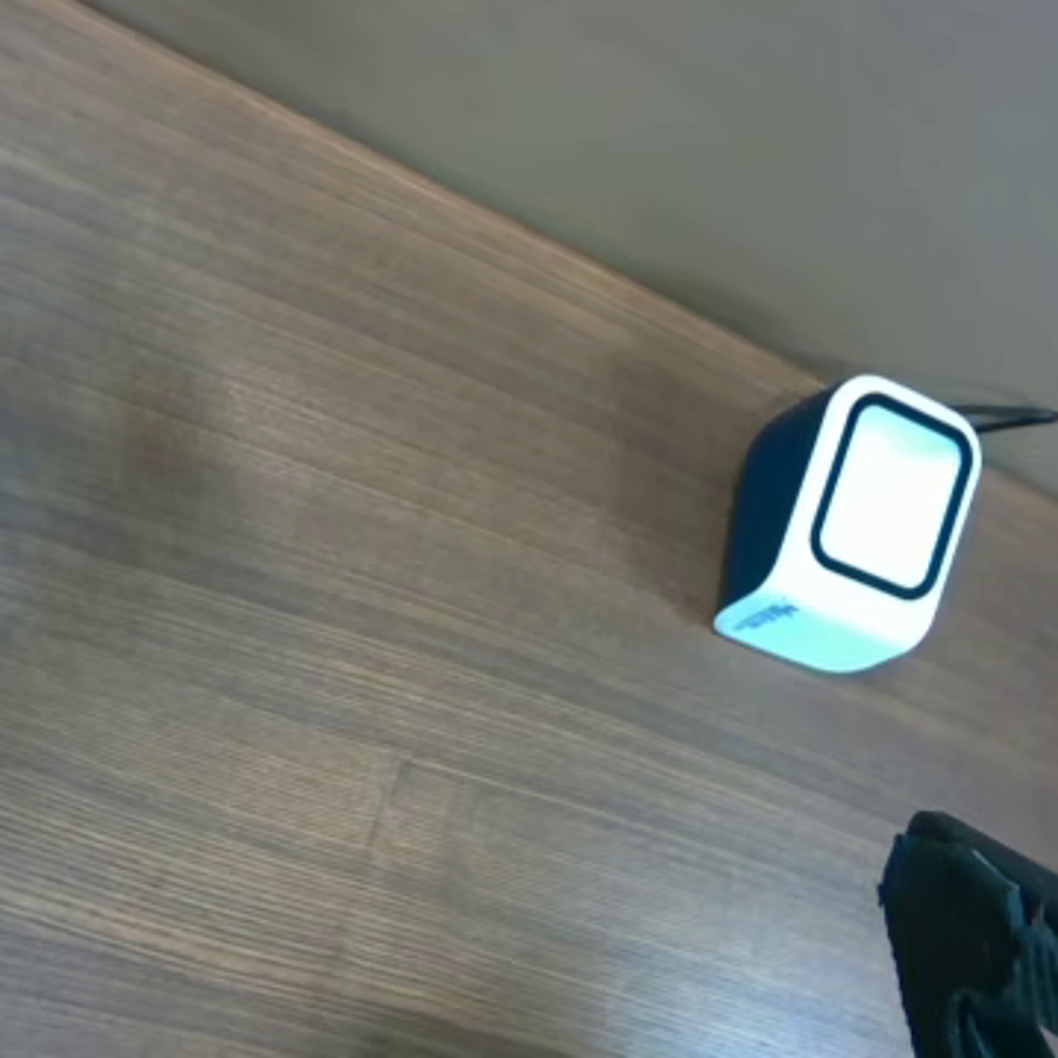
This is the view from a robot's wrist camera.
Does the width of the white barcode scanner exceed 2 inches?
Yes
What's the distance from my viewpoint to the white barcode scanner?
16.8 inches
